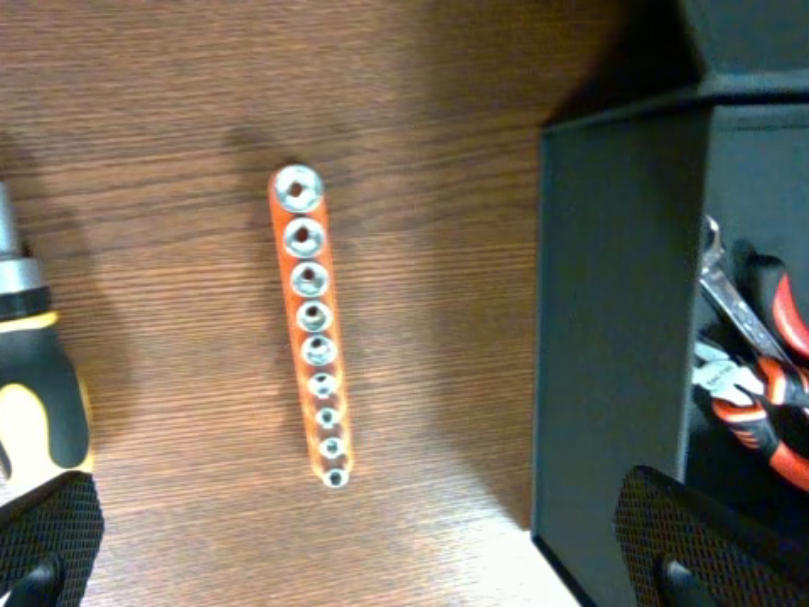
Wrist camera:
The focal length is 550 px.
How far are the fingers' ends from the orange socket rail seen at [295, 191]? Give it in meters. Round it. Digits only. 0.12
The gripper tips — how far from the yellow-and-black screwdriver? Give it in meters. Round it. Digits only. 0.13
